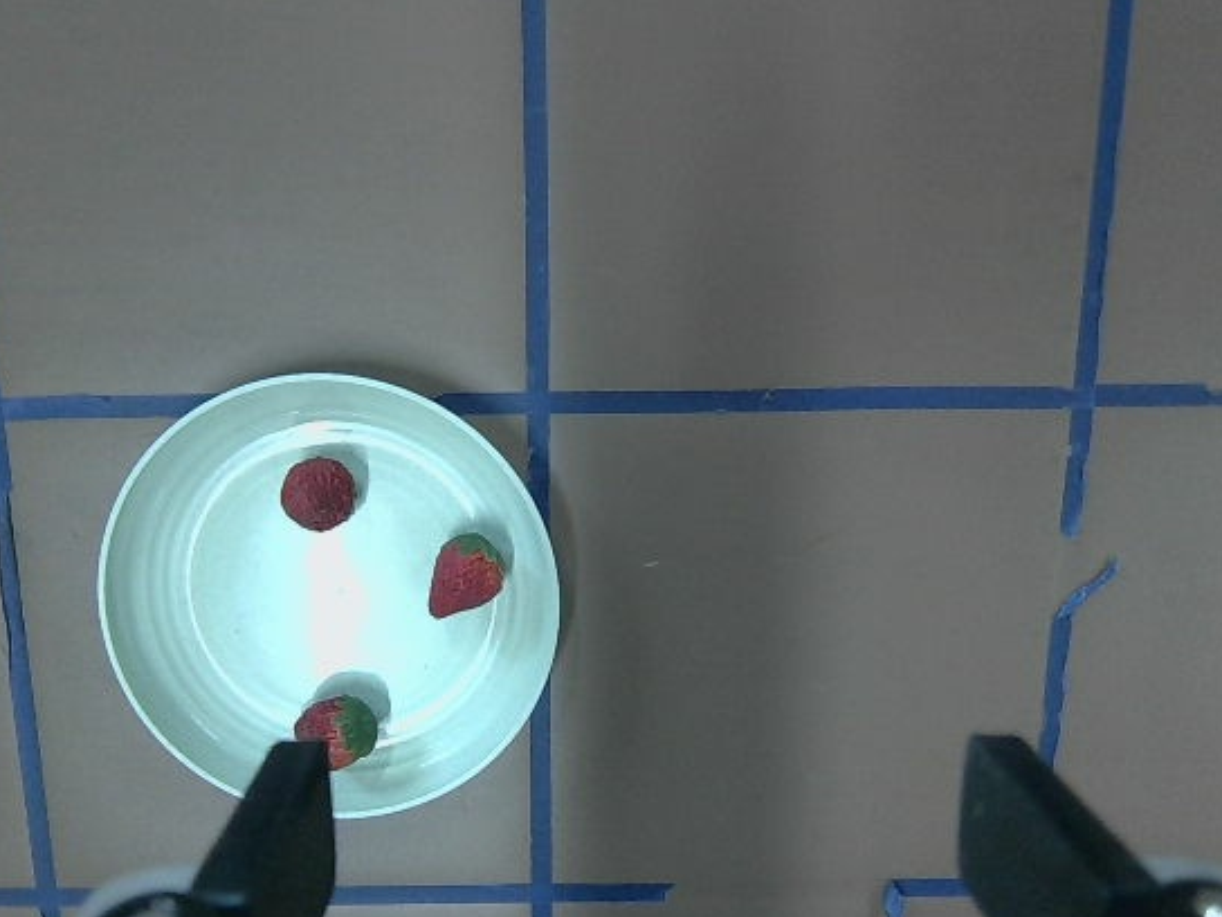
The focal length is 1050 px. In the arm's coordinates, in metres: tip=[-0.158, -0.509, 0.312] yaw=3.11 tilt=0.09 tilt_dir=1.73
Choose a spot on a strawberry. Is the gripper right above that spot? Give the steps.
Strawberry: at (468, 576)
Going straight down, the gripper lands at: (596, 385)
Error right in the image ≈ -0.058 m
Error up in the image ≈ -0.077 m
Image right, in the arm's axes = (cos(yaw), sin(yaw)) = (cos(3.11), sin(3.11)) = (-1.000, 0.032)
Image up, in the arm's axes = (-sin(yaw), cos(yaw)) = (-0.032, -1.000)
Move = error right × image right + error up × image up = -0.058 × (-1.000, 0.032) + (-0.077) × (-0.032, -1.000) = (0.060, 0.075) m
Target = tip + move = (-0.158, -0.509) + (0.060, 0.075) = (-0.098, -0.434) m
Length of the move = √(0.060² + 0.075²) = 0.096 m
Lined up (within 0.02 m)? 0.096 ≥ 0.02, so no
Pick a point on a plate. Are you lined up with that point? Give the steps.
Plate: at (243, 616)
Going straight down, the gripper lands at: (596, 385)
Error right in the image ≈ -0.165 m
Error up in the image ≈ -0.102 m
Image right, in the arm's axes = (cos(yaw), sin(yaw)) = (cos(3.11), sin(3.11)) = (-1.000, 0.032)
Image up, in the arm's axes = (-sin(yaw), cos(yaw)) = (-0.032, -1.000)
Move = error right × image right + error up × image up = -0.165 × (-1.000, 0.032) + (-0.102) × (-0.032, -1.000) = (0.168, 0.097) m
Target = tip + move = (-0.158, -0.509) + (0.168, 0.097) = (0.010, -0.412) m
Length of the move = √(0.168² + 0.097²) = 0.194 m
Lined up (within 0.02 m)? 0.194 ≥ 0.02, so no
